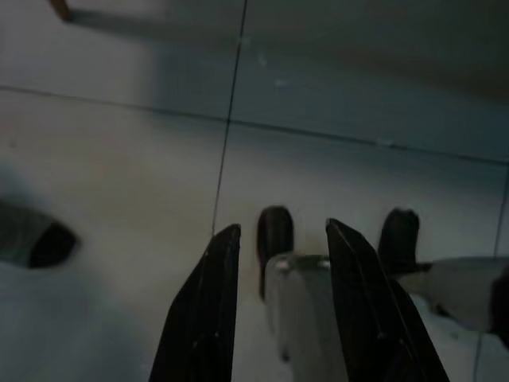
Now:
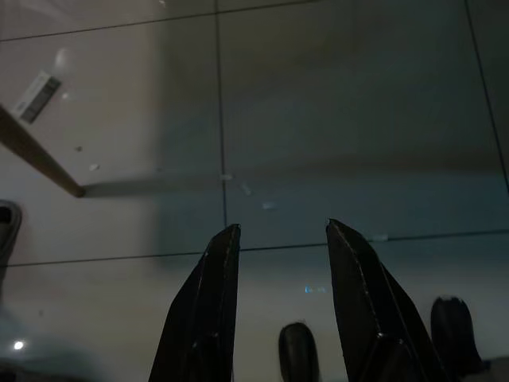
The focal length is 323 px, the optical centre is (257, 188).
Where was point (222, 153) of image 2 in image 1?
[242, 12]
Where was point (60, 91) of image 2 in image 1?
out of view
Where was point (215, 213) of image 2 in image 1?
[224, 78]
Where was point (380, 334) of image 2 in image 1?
on the gripper
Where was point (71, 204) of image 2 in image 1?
[56, 27]
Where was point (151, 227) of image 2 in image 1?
[149, 77]
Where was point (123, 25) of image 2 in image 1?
out of view
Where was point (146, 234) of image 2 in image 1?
[142, 84]
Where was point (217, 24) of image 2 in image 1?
out of view
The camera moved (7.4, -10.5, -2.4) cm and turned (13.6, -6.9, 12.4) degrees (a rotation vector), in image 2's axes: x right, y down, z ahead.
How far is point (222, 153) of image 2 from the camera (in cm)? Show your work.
Match in image 1: (242, 12)
Lens distortion: small
Without the rotation = (242, 12) rotated by (-13.6, 6.9, -12.4) degrees = (254, 104)
Parallax in y = 104 - 153 = -49 px
Pixels from centre = 104 - 188 = -84 px
Depth = (focal length × move down - pixels from centre × move ahead) / parallax = (323 × (-10.5) - (-84) × (-2.4)) / (-49) = (-3391.5 - 201.6) / (-49) = -3593.1 / (-49) = 73.3 cm
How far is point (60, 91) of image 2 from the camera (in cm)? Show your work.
Match in image 1: out of view, so can't triangulate
Estimated depth ≈ 79.5 cm
